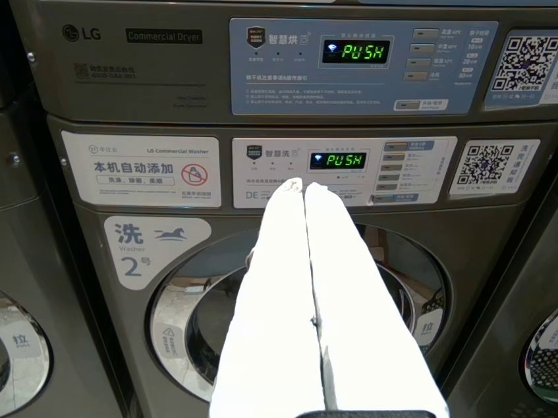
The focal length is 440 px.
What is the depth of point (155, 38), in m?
0.440
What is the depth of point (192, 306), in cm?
71.8
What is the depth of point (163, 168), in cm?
54.2
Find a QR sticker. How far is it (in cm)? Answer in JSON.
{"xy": [531, 51], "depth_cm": 47.8}
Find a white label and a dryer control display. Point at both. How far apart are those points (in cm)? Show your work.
White label: pixel (136, 170), depth: about 54.2 cm
Dryer control display: pixel (314, 66), depth: about 46.4 cm
Gap across the image: about 23.6 cm
Depth gap = 54.2 - 46.4 = 7.8 cm
Distance = sqrt(gap across the image^2 + depth gap^2) = sqrt(23.6^2 + 7.8^2) = 24.9 cm
